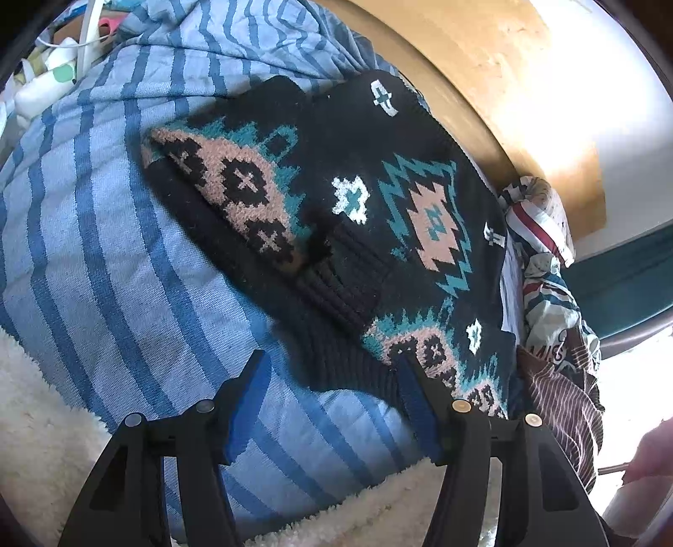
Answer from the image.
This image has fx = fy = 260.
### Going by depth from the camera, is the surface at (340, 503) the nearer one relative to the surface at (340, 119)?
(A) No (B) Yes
B

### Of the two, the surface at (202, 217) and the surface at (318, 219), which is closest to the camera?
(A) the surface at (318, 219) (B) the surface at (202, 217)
B

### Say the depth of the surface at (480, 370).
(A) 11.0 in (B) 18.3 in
A

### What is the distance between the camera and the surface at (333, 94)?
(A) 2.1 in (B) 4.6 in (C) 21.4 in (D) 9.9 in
D

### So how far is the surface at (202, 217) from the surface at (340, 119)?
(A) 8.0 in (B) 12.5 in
A

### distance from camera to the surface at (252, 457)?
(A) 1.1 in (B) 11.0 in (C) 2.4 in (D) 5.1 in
D

